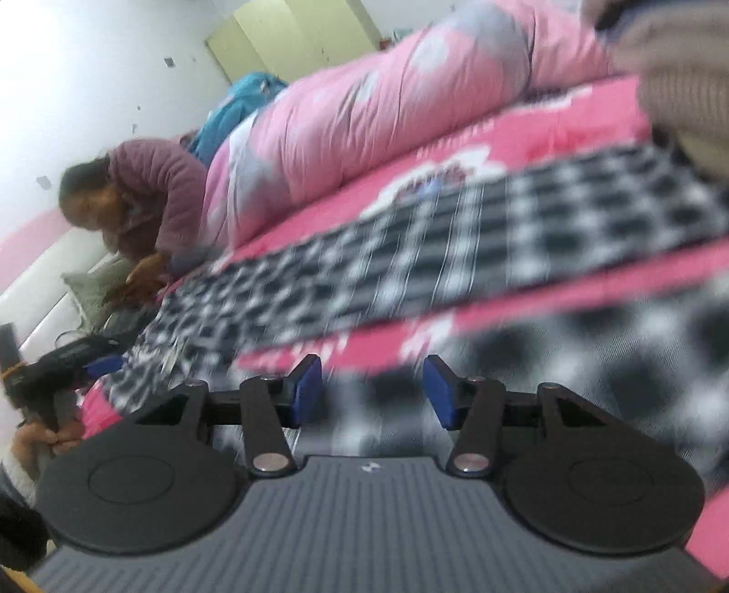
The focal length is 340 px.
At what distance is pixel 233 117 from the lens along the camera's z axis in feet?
2.50

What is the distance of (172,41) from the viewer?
170.1cm

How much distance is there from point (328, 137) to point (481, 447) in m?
0.66

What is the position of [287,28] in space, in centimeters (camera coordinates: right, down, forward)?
(-56.1, -174.4, 173.8)

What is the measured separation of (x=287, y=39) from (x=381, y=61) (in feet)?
5.76

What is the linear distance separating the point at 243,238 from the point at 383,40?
1909 millimetres

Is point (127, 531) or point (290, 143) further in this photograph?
point (290, 143)

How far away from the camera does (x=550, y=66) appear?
1.760ft

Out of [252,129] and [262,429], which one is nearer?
[262,429]

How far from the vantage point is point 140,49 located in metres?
1.47

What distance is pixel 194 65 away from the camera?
1.88m

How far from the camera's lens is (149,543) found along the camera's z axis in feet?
0.11

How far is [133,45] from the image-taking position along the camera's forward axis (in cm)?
142.3

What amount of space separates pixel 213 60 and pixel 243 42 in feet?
0.97

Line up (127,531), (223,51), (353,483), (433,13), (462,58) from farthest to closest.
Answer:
(223,51) > (433,13) > (462,58) > (353,483) > (127,531)

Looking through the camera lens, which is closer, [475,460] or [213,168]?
[475,460]

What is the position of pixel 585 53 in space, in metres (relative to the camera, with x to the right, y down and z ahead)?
(0.457, -0.506, 0.492)

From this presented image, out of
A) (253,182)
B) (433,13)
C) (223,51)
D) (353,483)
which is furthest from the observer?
(223,51)

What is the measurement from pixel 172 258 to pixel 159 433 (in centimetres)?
81.2

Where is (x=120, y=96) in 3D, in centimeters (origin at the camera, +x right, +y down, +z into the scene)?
(-151.0, -116.2, 138.4)

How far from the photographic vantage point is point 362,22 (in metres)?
1.66

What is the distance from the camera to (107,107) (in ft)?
4.32

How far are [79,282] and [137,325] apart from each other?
1.983 feet
